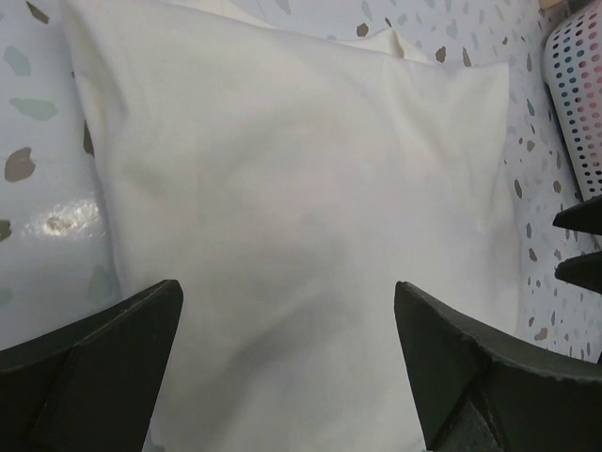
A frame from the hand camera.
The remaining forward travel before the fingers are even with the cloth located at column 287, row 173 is 7.1 cm.
